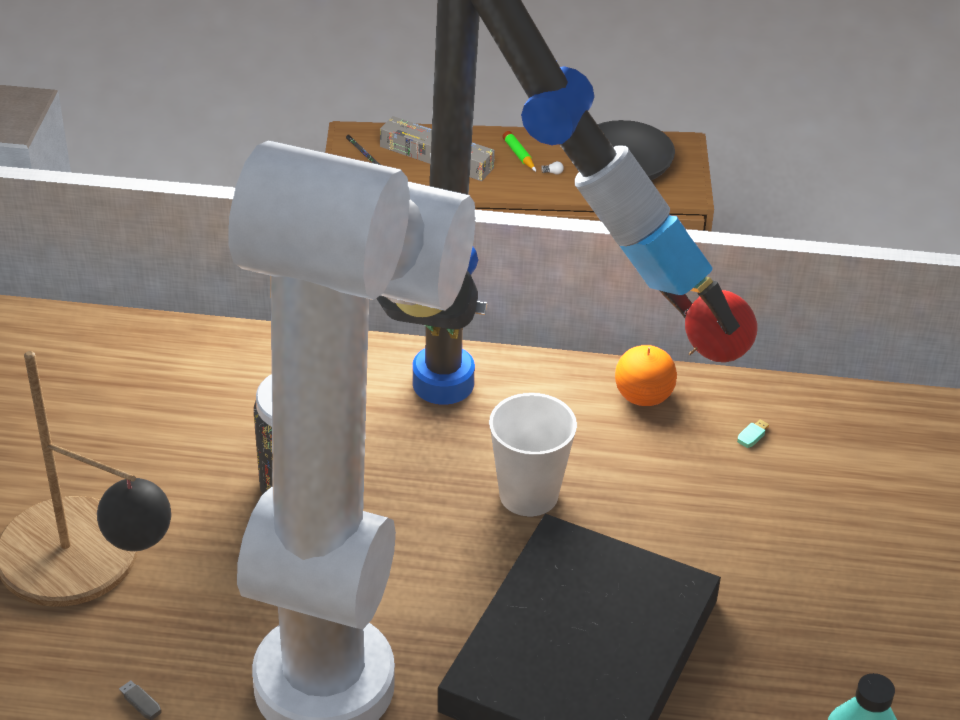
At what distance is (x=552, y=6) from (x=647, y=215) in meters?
2.48

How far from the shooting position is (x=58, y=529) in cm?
182.6

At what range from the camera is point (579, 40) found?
4.05m

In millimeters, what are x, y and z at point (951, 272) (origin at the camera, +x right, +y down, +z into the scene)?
(522, -97, 2057)

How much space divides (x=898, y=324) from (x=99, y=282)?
0.94 meters

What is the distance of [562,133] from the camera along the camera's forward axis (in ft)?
5.68

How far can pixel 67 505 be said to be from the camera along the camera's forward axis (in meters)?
1.89

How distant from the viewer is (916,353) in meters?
2.14

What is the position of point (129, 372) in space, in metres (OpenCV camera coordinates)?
(-0.388, 0.014, 2.055)

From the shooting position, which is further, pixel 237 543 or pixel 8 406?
pixel 8 406

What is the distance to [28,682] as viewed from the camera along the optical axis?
5.706ft

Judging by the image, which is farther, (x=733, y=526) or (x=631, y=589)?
(x=733, y=526)

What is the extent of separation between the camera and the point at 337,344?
1.44 metres

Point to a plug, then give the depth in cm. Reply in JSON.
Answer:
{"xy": [752, 434], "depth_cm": 199.3}

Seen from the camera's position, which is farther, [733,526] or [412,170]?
[412,170]

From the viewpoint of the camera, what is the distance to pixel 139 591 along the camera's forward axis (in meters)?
1.82

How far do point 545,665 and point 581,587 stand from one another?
0.10 metres

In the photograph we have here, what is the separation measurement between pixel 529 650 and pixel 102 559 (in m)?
0.44
